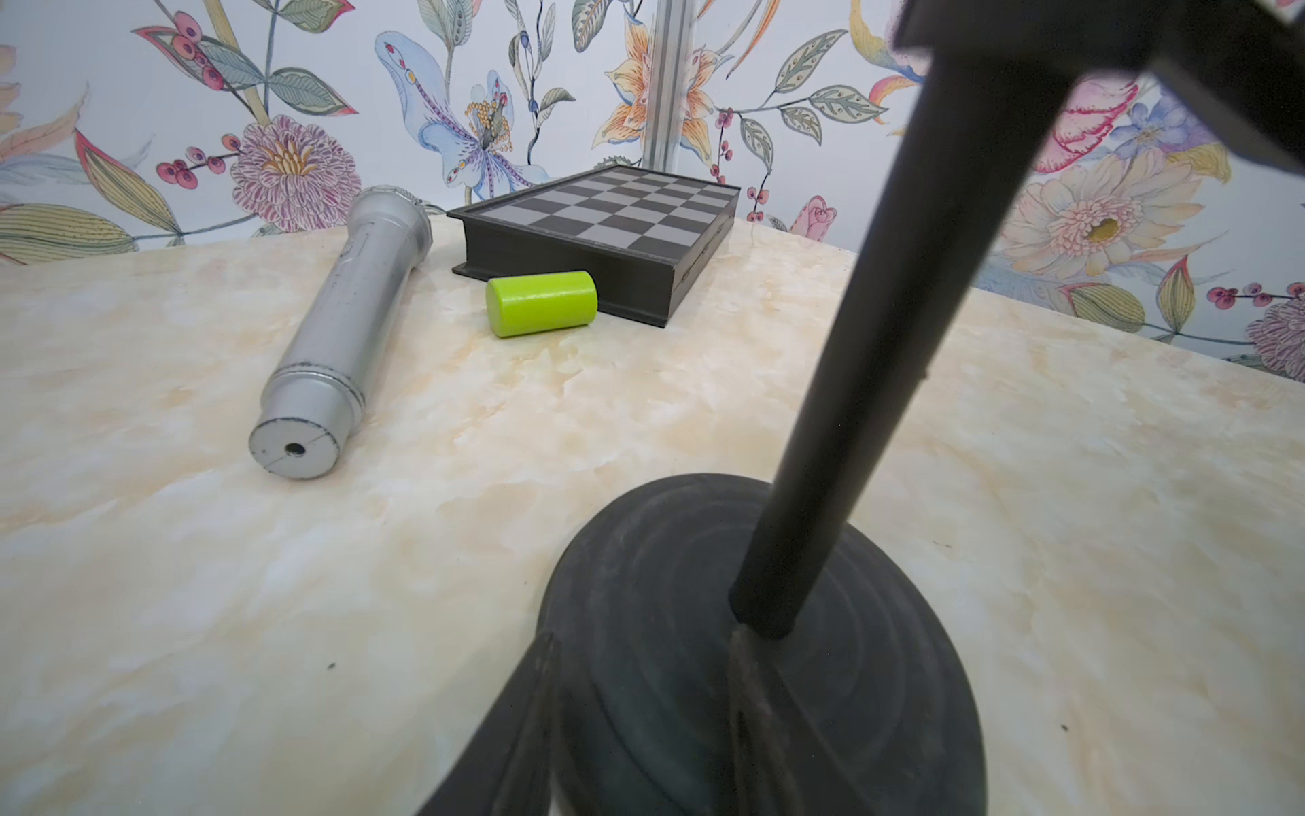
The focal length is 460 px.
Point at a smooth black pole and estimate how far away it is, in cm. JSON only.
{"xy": [989, 103], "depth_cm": 4.9}
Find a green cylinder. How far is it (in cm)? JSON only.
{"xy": [527, 301], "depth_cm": 24.3}
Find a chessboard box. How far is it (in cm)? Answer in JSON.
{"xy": [641, 281], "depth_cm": 28.5}
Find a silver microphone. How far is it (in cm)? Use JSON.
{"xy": [319, 383], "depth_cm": 16.0}
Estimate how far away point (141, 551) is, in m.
0.131
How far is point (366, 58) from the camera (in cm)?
37.9
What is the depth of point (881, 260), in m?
0.062
